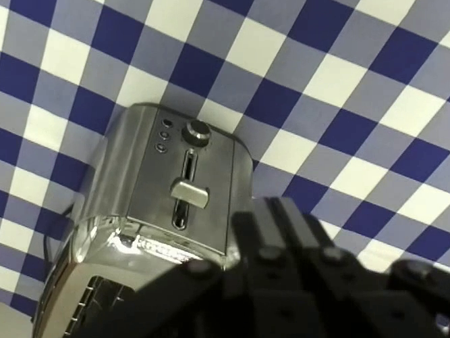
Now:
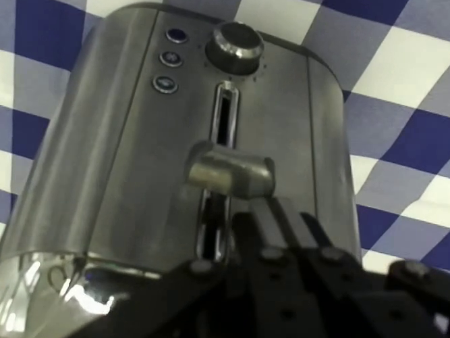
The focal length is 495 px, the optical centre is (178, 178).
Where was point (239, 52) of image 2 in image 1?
[198, 135]
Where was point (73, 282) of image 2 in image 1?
[116, 230]
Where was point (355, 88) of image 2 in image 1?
[261, 160]
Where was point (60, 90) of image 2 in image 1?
[91, 144]
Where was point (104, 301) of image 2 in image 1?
[129, 239]
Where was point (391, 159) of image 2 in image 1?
hidden
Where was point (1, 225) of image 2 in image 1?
[28, 230]
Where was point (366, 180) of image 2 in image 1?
hidden
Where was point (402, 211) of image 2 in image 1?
hidden
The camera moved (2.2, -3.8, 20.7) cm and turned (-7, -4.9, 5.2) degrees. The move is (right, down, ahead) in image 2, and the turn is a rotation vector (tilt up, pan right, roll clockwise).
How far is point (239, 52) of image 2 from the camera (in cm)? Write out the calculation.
Match in image 1: (198, 135)
Lens distortion: small
With the camera's turn undone = (198, 135) rotated by (7, 4.9, -5.2) degrees = (235, 69)
Shift in y = 69 - 52 = 17 px
Pixels from centre = 69 - 178 = -109 px
Depth = (focal length * move down - pixels from centre * move ahead) / shift = (495 * (-3.8) - (-109) * 20.7) / 17 = (-1881 - (-2256.3)) / 17 = 375.3 / 17 = 22.1 cm
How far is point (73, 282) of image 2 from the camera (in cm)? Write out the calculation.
Match in image 1: (116, 230)
Lens distortion: small
With the camera's turn undone = (116, 230) rotated by (7, 4.9, -5.2) degrees = (161, 173)
Shift in y = 173 - 282 = -109 px
Pixels from centre = 173 - 178 = -5 px
Depth = (focal length * move down - pixels from centre * move ahead) / shift = (495 * (-3.8) - (-5) * 20.7) / (-109) = (-1881 - (-103.5)) / (-109) = -1777.5 / (-109) = 16.3 cm
